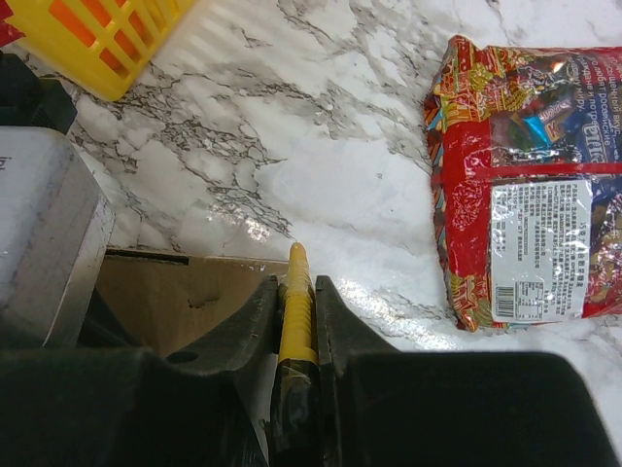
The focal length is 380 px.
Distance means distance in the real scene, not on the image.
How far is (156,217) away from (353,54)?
0.194m

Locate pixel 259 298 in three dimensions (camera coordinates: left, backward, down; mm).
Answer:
(17, -118, 19)

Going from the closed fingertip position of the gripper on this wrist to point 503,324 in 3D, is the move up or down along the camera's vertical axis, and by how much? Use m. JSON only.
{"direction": "down", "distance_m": 0.045}

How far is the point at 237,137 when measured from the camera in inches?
11.23

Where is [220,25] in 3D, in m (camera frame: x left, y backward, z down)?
(0.072, -0.291, -0.161)

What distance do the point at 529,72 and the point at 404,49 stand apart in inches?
3.65

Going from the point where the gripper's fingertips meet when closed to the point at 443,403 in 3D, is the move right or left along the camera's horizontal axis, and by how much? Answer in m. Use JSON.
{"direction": "right", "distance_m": 0.017}

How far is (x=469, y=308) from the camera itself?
27.0 centimetres

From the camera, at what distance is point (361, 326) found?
9.4 centimetres

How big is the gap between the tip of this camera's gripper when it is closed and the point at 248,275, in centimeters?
7.2

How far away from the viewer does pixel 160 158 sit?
0.280 meters

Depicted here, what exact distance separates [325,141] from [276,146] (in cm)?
3.7

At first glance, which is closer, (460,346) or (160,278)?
(160,278)

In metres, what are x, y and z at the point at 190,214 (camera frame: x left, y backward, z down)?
(0.090, -0.279, -0.015)

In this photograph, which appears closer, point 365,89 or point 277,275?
point 277,275

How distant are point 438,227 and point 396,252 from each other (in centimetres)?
3.7

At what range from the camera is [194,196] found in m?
0.280

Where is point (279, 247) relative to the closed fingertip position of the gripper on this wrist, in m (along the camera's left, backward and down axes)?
(0.019, -0.132, -0.011)

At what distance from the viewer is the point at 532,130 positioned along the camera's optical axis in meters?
0.262

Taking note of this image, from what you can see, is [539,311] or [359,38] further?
[359,38]

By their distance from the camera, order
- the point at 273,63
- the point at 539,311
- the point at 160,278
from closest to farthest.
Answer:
1. the point at 160,278
2. the point at 539,311
3. the point at 273,63

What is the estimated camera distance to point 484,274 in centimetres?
27.5

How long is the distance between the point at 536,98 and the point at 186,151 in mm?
254

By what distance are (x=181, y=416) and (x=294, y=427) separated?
3.5cm

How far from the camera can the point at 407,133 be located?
294 mm

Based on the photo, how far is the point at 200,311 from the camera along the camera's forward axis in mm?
214

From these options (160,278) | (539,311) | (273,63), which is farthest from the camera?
(273,63)
